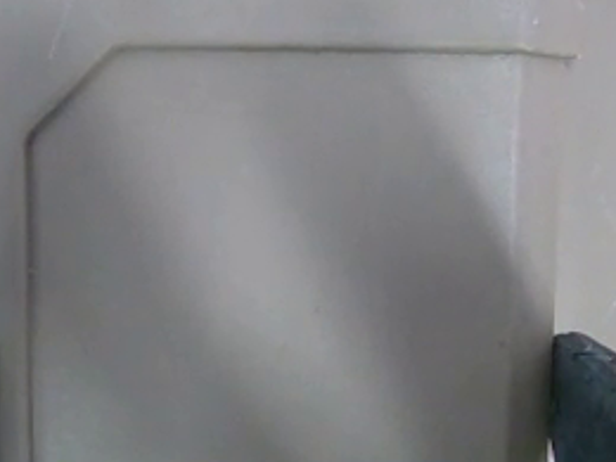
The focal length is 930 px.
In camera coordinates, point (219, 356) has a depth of 12.9 centimeters.
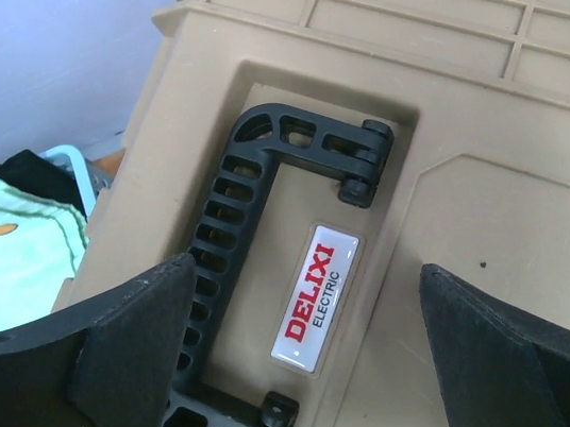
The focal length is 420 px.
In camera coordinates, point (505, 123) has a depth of 15.3 centimeters.
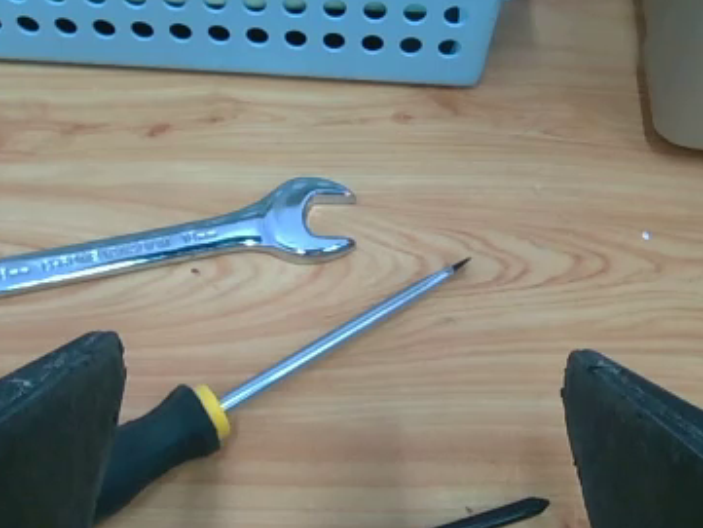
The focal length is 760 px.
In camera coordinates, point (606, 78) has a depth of 32.0 centimeters.
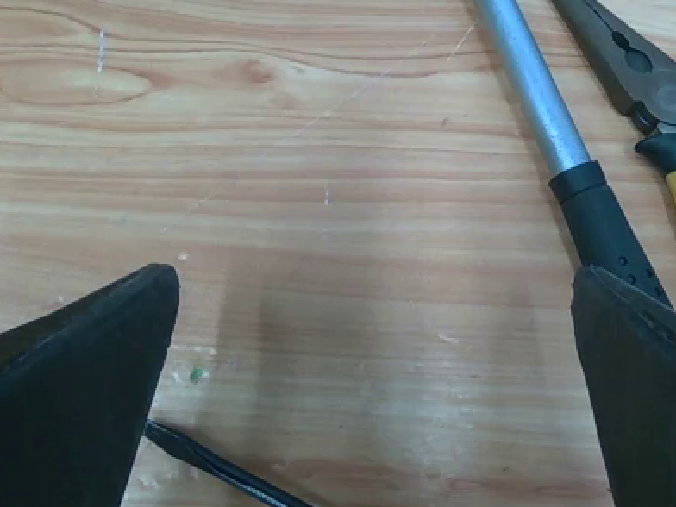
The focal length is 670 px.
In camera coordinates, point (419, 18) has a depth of 20.8 centimeters.
